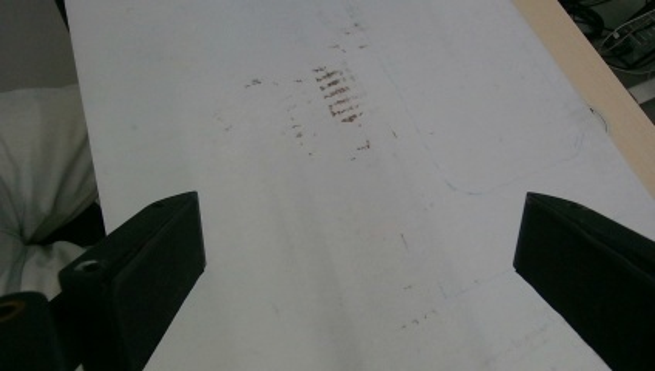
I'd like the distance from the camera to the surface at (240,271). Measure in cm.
27.8 cm
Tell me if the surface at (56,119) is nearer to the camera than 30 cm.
No
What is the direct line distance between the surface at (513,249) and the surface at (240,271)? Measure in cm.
24.5 cm
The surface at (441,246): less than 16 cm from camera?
No
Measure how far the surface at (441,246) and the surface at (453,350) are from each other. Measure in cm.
8.4 cm
